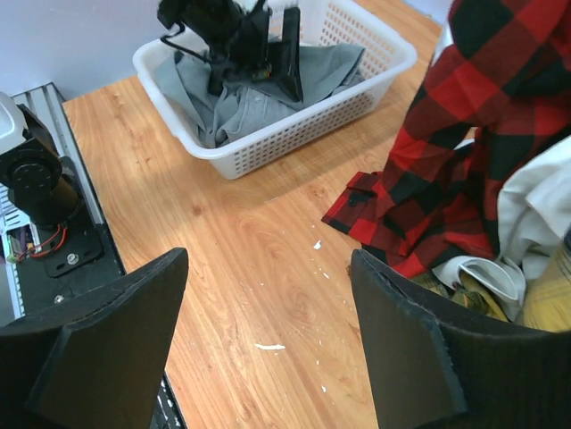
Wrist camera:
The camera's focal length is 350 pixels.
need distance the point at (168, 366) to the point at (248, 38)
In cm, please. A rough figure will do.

Roughly 40 centimetres.

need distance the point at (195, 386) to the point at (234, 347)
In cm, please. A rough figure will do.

Roughly 6 centimetres.

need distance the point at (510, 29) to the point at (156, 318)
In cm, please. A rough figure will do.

Roughly 27 centimetres.

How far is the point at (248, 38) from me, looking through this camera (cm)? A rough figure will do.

Roughly 43 centimetres.

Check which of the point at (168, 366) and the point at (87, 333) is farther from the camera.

The point at (168, 366).

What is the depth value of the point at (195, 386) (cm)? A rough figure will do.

Roughly 37 centimetres.

